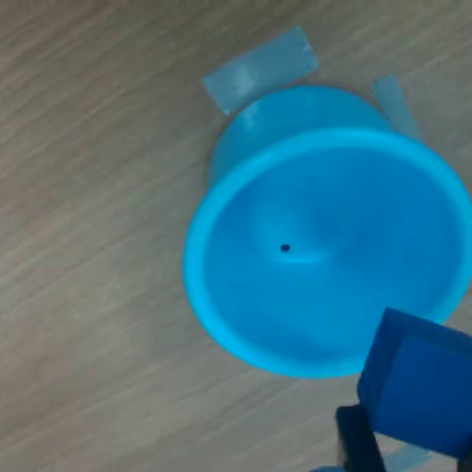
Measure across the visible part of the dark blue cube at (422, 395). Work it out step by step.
Real size ≈ 3.1 cm
Edge pixels: (406, 442), (447, 327)
Size in pixels = √((447 − 406)² + (442 − 327)²) = 122 px
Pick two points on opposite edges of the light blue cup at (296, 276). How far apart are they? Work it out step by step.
Real size ≈ 9.7 cm
Edge pixels: (237, 356), (402, 135)
Size in pixels = √((402 − 237)² + (356 − 135)²) = 276 px
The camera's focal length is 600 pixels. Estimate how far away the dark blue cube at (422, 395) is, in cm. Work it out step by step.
Depth = focal length × real size ÷ size in pixels = 600 × 3.1 ÷ 122 = 15.2 cm
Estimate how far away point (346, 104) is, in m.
0.22
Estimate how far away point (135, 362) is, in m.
0.31
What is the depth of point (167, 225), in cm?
27.0
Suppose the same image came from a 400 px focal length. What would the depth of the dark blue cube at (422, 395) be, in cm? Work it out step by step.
Depth = focal length × real size ÷ size in pixels = 400 × 3.1 ÷ 122 = 10.2 cm
